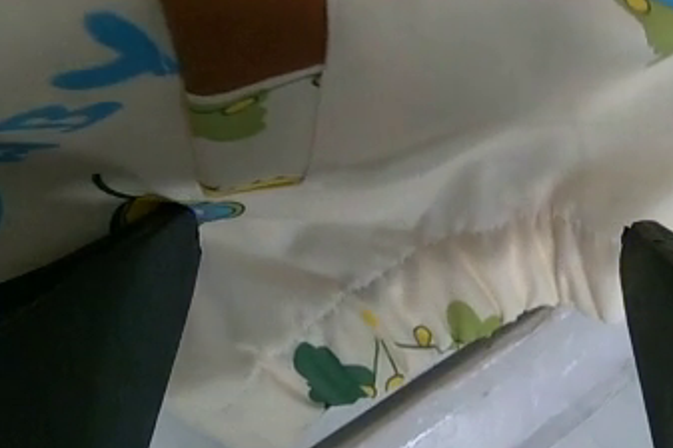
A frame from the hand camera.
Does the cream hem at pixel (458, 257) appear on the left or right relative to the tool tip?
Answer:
right
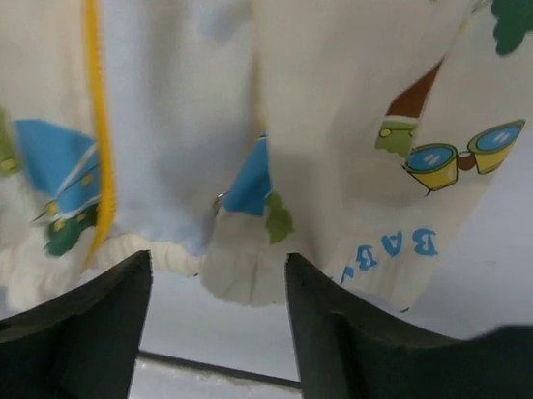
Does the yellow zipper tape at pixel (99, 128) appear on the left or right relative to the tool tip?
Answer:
left
